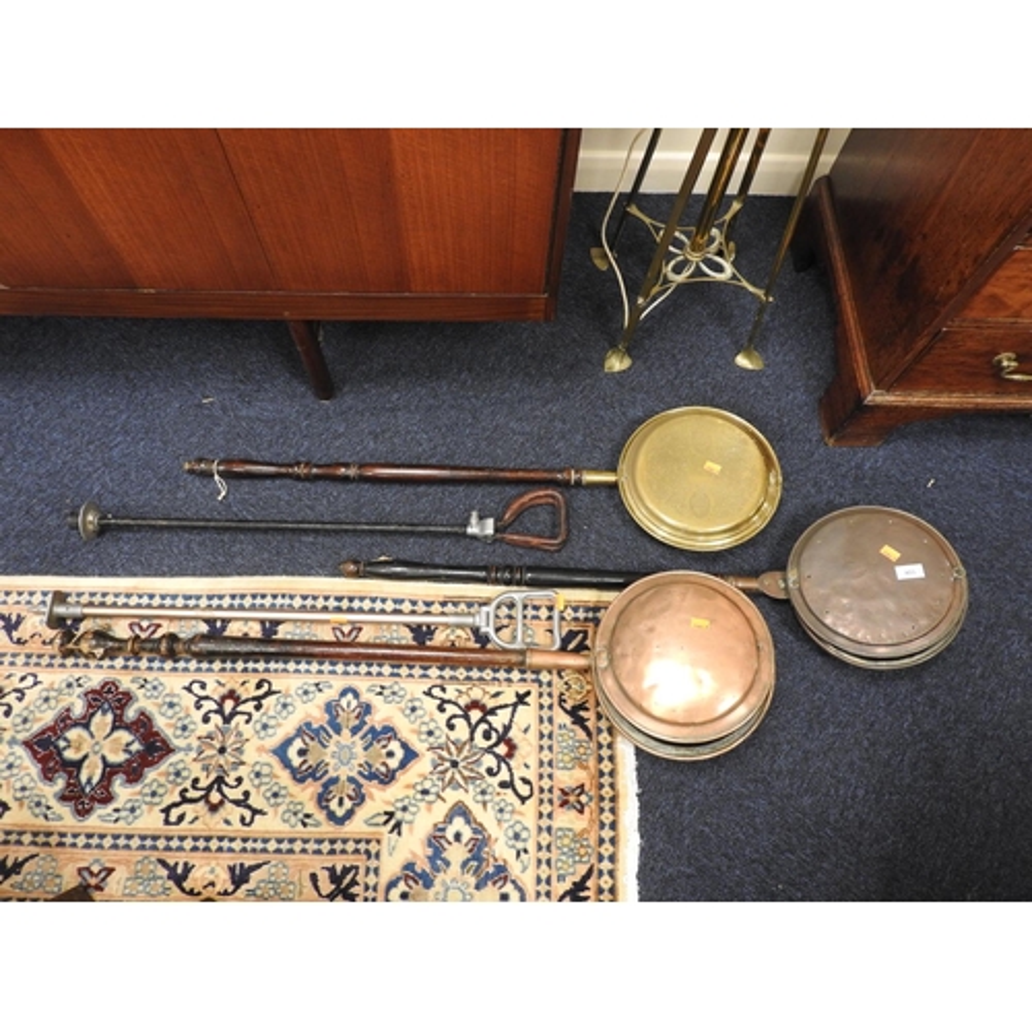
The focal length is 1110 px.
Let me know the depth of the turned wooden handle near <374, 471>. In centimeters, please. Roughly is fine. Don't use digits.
one hundred seventy-eight centimetres
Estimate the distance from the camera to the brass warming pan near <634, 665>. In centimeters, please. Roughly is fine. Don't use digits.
one hundred sixty-one centimetres
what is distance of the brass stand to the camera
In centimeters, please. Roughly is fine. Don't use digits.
one hundred seventy-three centimetres
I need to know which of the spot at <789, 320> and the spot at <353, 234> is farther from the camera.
the spot at <789, 320>
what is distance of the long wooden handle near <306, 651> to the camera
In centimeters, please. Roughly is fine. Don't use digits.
one hundred sixty-six centimetres
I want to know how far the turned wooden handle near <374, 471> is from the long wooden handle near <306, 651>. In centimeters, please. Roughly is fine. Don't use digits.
thirty-one centimetres
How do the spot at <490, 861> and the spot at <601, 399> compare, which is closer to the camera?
the spot at <490, 861>
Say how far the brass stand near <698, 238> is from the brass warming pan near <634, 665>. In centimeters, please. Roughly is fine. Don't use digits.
sixty-seven centimetres
